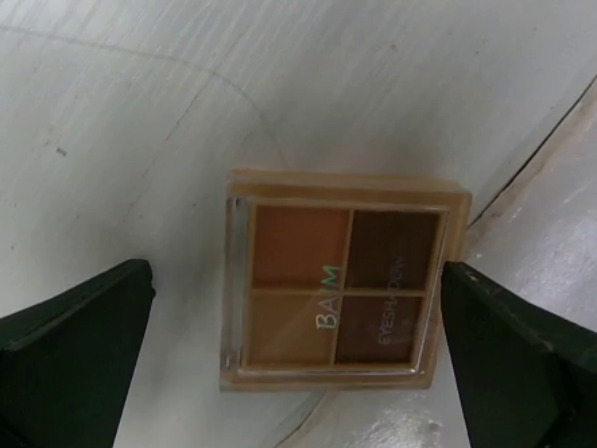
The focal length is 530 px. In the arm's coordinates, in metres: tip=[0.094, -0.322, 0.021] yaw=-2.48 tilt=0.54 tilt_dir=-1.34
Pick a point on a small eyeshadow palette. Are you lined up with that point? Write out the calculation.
Small eyeshadow palette: at (337, 282)
Spot straight below the gripper: (292, 271)
Error right in the picture ~ 0.013 m
Error up in the picture ~ -0.004 m
Picture right, in the arm's axes = (cos(yaw), sin(yaw)) = (cos(-2.48), sin(-2.48)) = (-0.789, -0.614)
Picture up, in the arm's axes = (-sin(yaw), cos(yaw)) = (0.614, -0.789)
Move = error right * picture right + error up * picture up = 0.013 * (-0.789, -0.614) + (-0.004) * (0.614, -0.789) = (-0.013, -0.005) m
Goal = tip + move = (0.094, -0.322) + (-0.013, -0.005) = (0.081, -0.327) m
Length of the move = sqrt((-0.013)**2 + (-0.005)**2) = 0.014 m
Lined up (within 0.02 m)? 0.014 < 0.02, so yes
